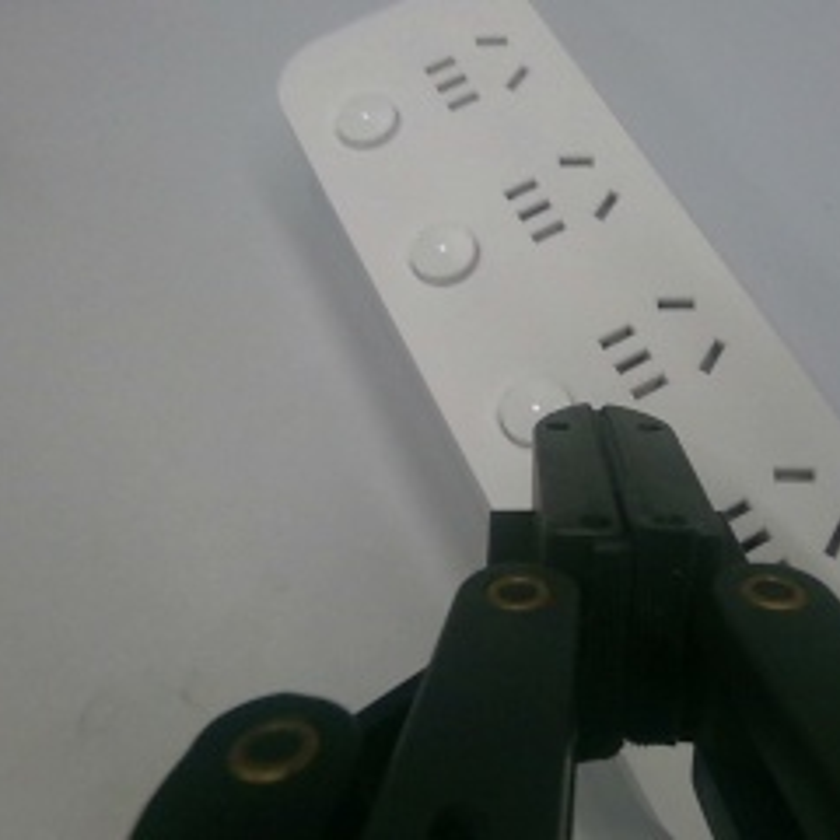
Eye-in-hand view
Question: If the power strip were knocked straight sideways toward the closer of the photo's left and right edges, which edge would it head for, left or right?
1: left 2: right
Answer: 2

Question: If only the left half of the picture were kept, would the power strip be cropped out?
1: yes 2: no
Answer: 1

